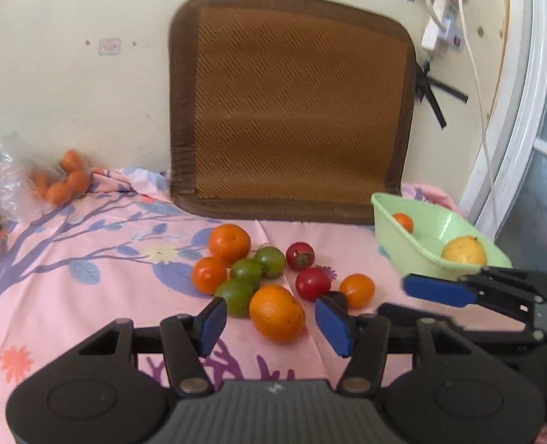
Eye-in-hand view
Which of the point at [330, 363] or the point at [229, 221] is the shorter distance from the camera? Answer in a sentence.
The point at [330, 363] is the nearer one.

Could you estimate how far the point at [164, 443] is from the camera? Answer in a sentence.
It's about 36 millimetres away.

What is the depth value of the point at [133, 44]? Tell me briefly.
293 millimetres.

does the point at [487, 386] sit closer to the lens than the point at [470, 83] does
Yes

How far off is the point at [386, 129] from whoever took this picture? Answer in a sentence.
I'd estimate 418 millimetres.

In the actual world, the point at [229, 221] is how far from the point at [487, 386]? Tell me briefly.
322 millimetres

